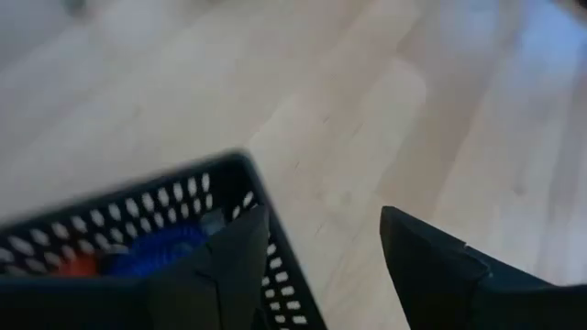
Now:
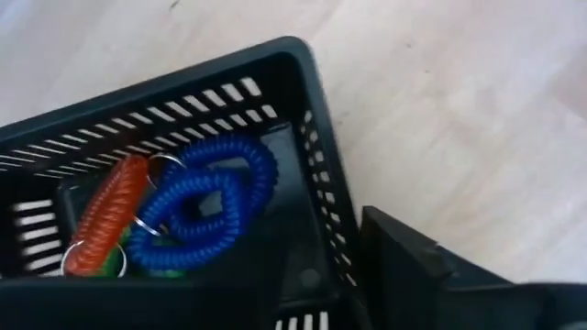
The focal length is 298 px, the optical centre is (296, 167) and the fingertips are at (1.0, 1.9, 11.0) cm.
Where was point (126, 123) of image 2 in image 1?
[98, 215]
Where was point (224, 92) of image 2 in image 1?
[187, 184]
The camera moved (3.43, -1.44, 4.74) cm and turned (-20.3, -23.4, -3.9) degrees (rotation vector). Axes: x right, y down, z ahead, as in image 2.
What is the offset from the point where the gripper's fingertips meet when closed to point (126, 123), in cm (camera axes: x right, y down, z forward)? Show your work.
Same point in image 1: (98, 215)
Lens distortion: small
Corrected for the turn = (98, 215) rotated by (20.3, 23.4, 3.9) degrees = (243, 100)
Parallax in x = 243 - 126 = 117 px
Pixels from centre = 243 - 296 = -53 px
Depth = (focal length × move right - pixels from centre × move ahead) / parallax = (298 × 3.43 - (-53) × 4.74) / 117 = (1022.14 - (-251.22)) / 117 = 1273.36 / 117 = 10.9 cm
Right of the camera = (x - centre x) × depth / focal length = (126 - 296) × 10.9 / 298 = -6.2 cm
Down from the camera = (y - centre y) × depth / focal length = (123 - 167) × 10.9 / 298 = -1.6 cm
Offset = (right, down, depth) - fingertips = (-6.2, -1.6, 10.9) - (1.0, 1.9, 11.0) = (-7.2, -3.5, -0.1) cm
Between the fingers? no
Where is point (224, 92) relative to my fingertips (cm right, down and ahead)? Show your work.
Same point in image 1: (187, 184)
Lens distortion: small
Corrected for the turn = (187, 184) rotated by (20.3, 23.4, 3.9) degrees = (315, 73)
Parallax in x = 315 - 224 = 91 px
Pixels from centre = 315 - 296 = 19 px
Depth = (focal length × move right - pixels from centre × move ahead) / parallax = (298 × 3.43 - 19 × 4.74) / 91 = (1022.14 - 90.06) / 91 = 932.08 / 91 = 10.2 cm
Right of the camera = (x - centre x) × depth / focal length = (224 - 296) × 10.2 / 298 = -2.5 cm
Down from the camera = (y - centre y) × depth / focal length = (92 - 167) × 10.2 / 298 = -2.6 cm
Offset = (right, down, depth) - fingertips = (-2.5, -2.6, 10.2) - (1.0, 1.9, 11.0) = (-3.5, -4.5, -0.8) cm
Between the fingers? no
